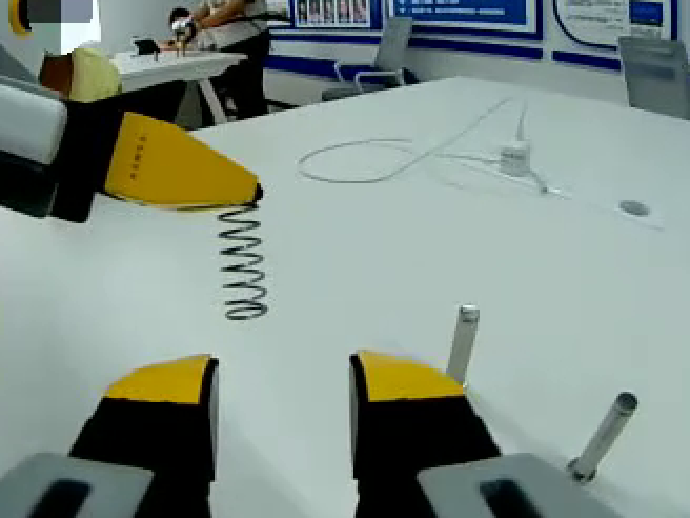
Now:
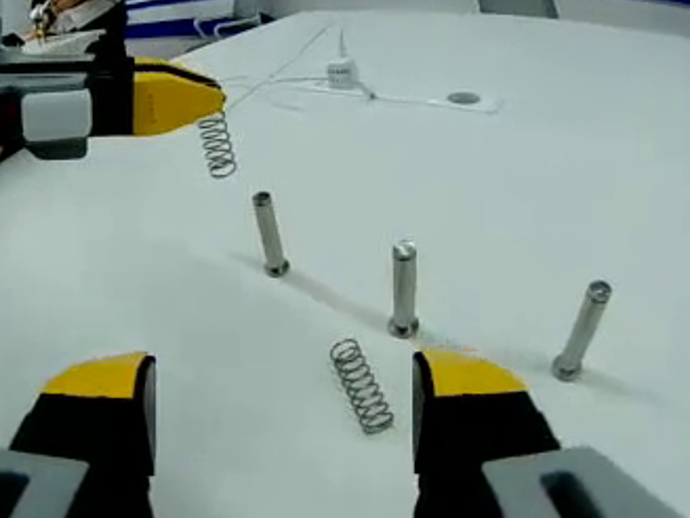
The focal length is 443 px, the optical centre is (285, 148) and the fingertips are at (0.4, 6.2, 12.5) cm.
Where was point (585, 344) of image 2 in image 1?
out of view
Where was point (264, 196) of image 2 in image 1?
[471, 312]
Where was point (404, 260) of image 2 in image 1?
[629, 414]
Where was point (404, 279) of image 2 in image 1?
[618, 431]
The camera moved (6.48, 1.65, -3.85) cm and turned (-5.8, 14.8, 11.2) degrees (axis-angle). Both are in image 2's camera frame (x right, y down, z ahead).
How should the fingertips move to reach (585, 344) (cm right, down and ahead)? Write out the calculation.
Match in image 1: out of view, so can't triangulate
Estimated depth ≈ 15.4 cm
Right of the camera ≈ 13.7 cm
Down from the camera ≈ 9.0 cm
From the fingertips = (right, down, depth) - fingertips = (13.7, 9.0, 15.4) - (0.4, 6.2, 12.5) = (13.3, 2.8, 2.9) cm
Would closing now pinch that exact spot? no
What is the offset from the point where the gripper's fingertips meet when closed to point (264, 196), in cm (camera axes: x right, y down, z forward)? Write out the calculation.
Match in image 1: (471, 312)
Lens distortion: too large to triangulate
Estimated depth ≈ 26.9 cm
Right of the camera = (x - centre x) × depth / focal length = (264 - 285) × 26.9 / 443 = -1.3 cm
Down from the camera = (y - centre y) × depth / focal length = (196 - 148) × 26.9 / 443 = 2.9 cm
From the fingertips = (right, down, depth) - fingertips = (-1.3, 2.9, 26.9) - (0.4, 6.2, 12.5) = (-1.7, -3.3, 14.4) cm
Would closing now pinch that exact spot? no
